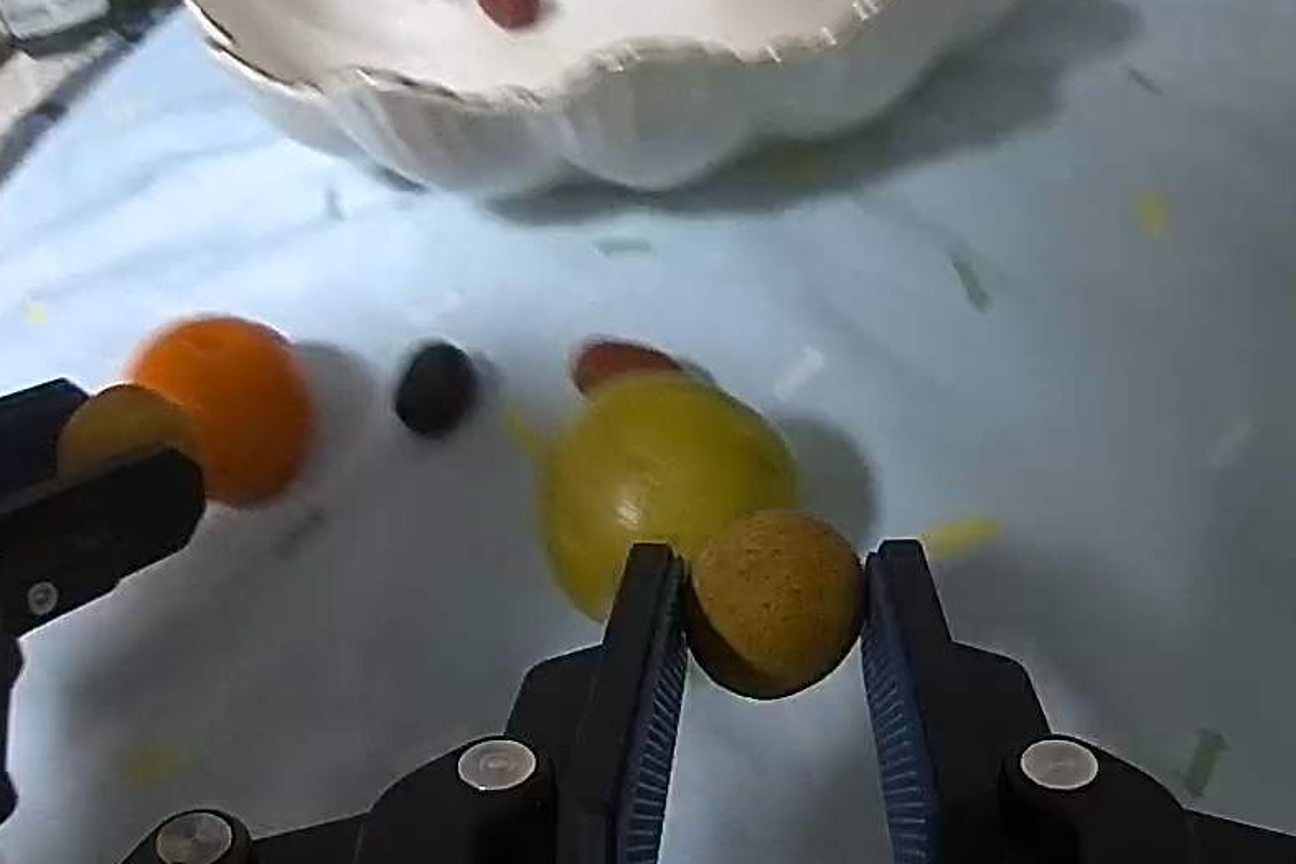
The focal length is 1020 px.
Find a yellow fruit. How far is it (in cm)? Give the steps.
Position in the image: (662, 460)
Edges: (543, 536), (751, 411)
Size in pixels = √((751 − 543)² + (536 − 411)²) = 243 px
Real size ≈ 4.2 cm
Depth = focal length × real size ÷ size in pixels = 1020 × 4.2 ÷ 243 = 17.6 cm
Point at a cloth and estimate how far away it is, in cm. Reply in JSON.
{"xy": [1230, 356], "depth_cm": 21.5}
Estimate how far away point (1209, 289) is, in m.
0.230
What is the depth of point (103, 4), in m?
0.419
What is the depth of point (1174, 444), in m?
0.200
